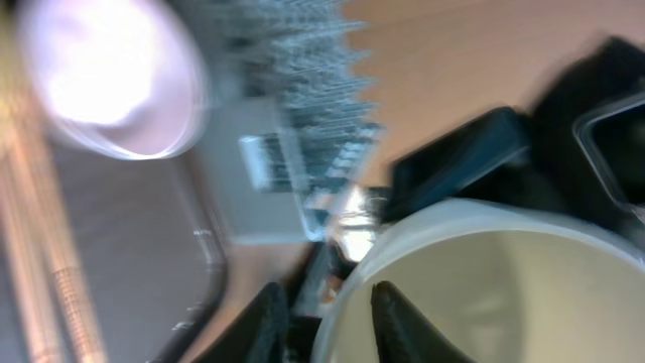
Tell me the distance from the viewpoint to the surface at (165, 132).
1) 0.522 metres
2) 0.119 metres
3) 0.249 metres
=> 3) 0.249 metres
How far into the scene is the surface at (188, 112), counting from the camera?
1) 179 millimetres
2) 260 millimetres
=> 2) 260 millimetres
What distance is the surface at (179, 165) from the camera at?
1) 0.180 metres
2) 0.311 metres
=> 2) 0.311 metres
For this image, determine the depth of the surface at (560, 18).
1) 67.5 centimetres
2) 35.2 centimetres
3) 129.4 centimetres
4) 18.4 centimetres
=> 1) 67.5 centimetres
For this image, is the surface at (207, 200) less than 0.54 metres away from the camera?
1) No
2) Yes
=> 2) Yes
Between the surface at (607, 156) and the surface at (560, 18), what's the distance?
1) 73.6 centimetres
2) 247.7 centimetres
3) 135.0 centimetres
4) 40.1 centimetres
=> 1) 73.6 centimetres
